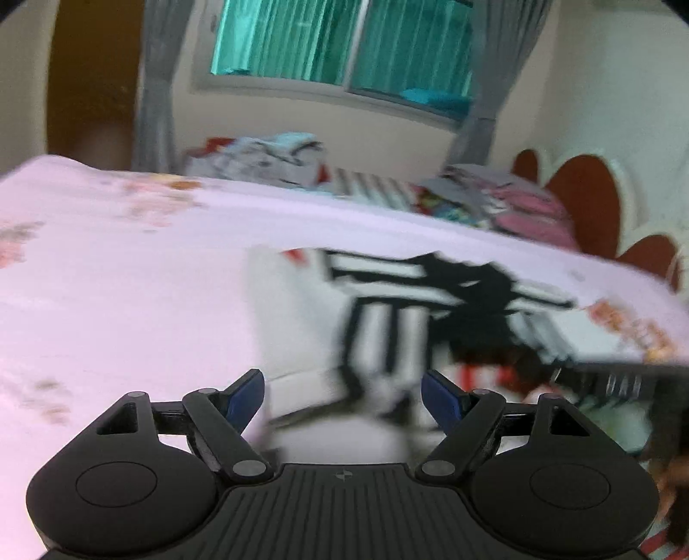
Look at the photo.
At what distance from the camera does the shirt @ (387, 327) appear? I need it in cm. Roughly is fine. Write numbers in words. (Use "unknown" if it's out of view.)
Twenty-nine centimetres.
Depth-wise, the surface at (380, 65) or the surface at (282, 328): which comes first?
The surface at (282, 328).
From where this photo was taken, how far away is the surface at (213, 51)? I need it in cm. Roughly is fine. Write numbers in words.
One hundred twenty-six centimetres.
